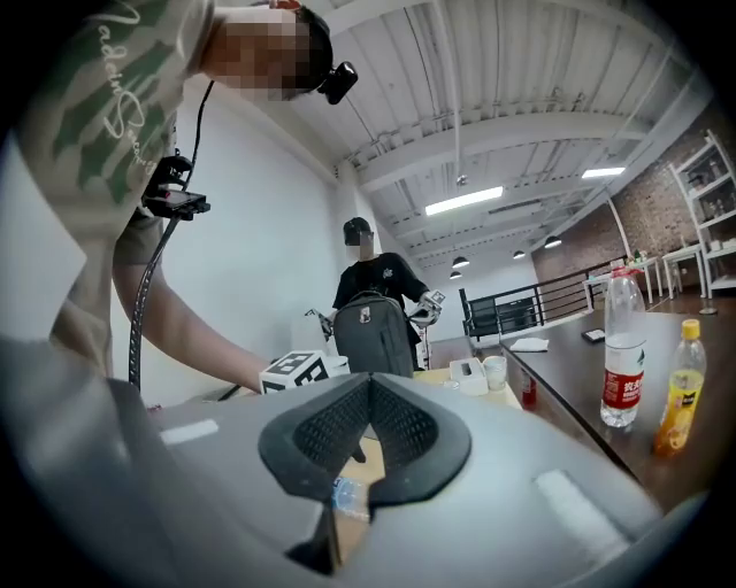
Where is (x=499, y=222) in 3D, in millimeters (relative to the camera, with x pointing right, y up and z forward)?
(3380, 1784, 3789)

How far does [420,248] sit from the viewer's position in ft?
16.299

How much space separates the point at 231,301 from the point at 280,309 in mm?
282

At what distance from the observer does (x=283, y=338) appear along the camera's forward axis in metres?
0.890

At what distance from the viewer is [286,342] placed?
90.1 cm

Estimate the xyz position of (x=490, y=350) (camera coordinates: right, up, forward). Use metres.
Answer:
(2.142, -1.100, 2.667)

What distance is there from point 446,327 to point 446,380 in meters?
4.779

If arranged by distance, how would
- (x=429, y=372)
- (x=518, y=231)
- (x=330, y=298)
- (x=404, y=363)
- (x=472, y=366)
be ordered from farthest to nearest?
(x=518, y=231), (x=330, y=298), (x=429, y=372), (x=404, y=363), (x=472, y=366)

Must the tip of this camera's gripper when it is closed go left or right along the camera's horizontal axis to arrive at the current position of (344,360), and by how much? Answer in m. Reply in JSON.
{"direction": "left", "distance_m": 0.069}

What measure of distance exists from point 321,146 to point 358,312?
193.4 cm

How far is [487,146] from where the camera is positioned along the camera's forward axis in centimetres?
142.4

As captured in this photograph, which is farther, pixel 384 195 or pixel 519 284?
pixel 519 284

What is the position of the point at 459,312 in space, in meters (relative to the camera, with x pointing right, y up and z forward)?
(2.635, -0.694, 4.839)

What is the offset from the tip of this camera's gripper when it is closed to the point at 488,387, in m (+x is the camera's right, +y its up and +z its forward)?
(0.387, -0.266, 0.351)

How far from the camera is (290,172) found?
4.005ft

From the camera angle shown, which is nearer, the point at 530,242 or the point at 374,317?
the point at 374,317

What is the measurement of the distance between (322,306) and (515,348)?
4.037 ft

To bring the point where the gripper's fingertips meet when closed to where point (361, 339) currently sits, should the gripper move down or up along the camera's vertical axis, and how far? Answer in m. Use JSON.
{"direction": "down", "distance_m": 0.147}

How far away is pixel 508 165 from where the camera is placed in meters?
2.091

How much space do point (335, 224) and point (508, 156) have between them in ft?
9.601

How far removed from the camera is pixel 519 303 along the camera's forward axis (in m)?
3.891

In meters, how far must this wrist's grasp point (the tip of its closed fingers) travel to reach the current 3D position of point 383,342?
0.586

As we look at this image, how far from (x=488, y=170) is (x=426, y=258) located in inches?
129.52

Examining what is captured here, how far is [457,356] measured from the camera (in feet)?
9.562

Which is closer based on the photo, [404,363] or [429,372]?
[404,363]

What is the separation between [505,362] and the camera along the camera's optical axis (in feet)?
1.457

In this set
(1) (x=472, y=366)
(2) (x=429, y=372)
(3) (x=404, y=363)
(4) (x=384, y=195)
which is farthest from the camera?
(4) (x=384, y=195)
